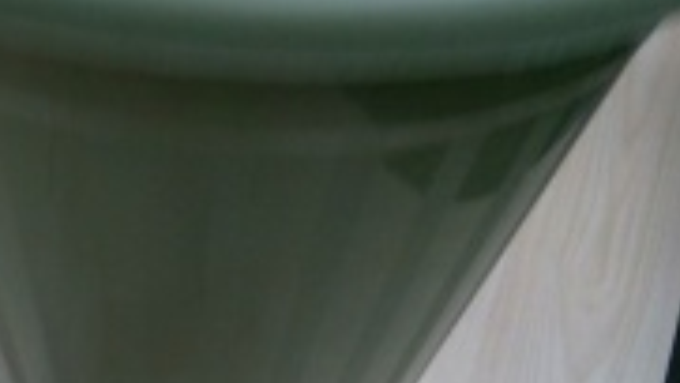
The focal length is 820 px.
What's the as-the-crow-flies distance from the spot at pixel (366, 16) to the spot at pixel (539, 328)?
Options: 14.1 centimetres | 25.3 centimetres
25.3 centimetres

From where this photo was taken, how far away is the spot at pixel (539, 328)?
Options: 71.3 centimetres | 151.3 centimetres | 15.9 centimetres | 33.6 centimetres
33.6 centimetres

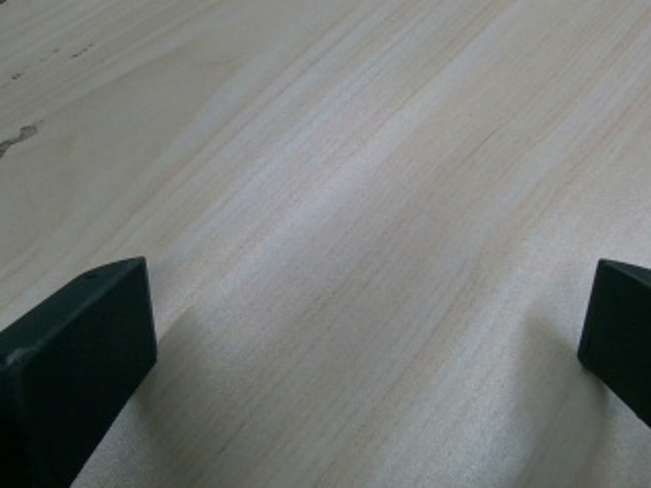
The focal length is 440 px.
What's the as-the-crow-flies distance from the spot at pixel (432, 94) to the spot at pixel (98, 291)?
Options: 5.4 centimetres | 2.8 centimetres | 10.5 centimetres
10.5 centimetres

From where this photo was taken, how far away is the spot at pixel (228, 181)?
Options: 11.8 centimetres | 17.7 centimetres
11.8 centimetres

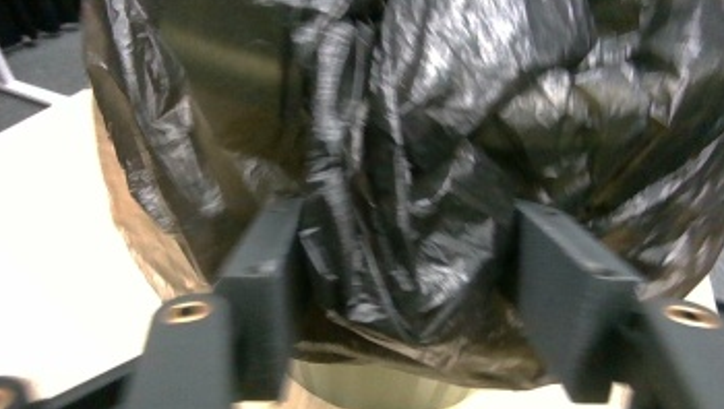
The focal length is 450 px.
What's the as-the-crow-flies distance from the spot at pixel (576, 261) to the spot at pixel (284, 44)?
Options: 9.6 centimetres | 6.8 centimetres
6.8 centimetres

From where this photo was taken, how far away is the spot at pixel (284, 44)?
Options: 1.9 centimetres | 5.4 centimetres | 3.2 centimetres | 9.0 centimetres
9.0 centimetres

